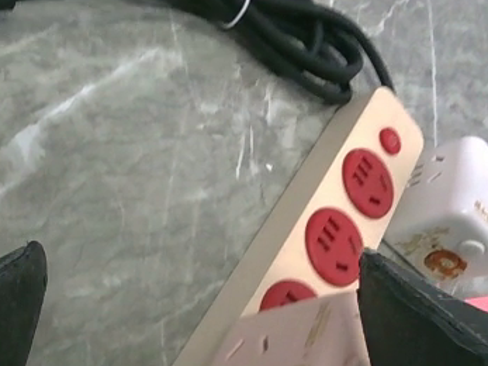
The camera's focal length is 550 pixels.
A tight bounding box around the white cube socket at [456, 227] must grow to also include the beige power strip at [334, 210]. Which side edge has to be pushed outward, the left or right one?
Answer: Left.
Putting the beige power strip at [334, 210] into the spot the white cube socket at [456, 227] currently occupies means moving it which way in the image, right or left?
Answer: Right.
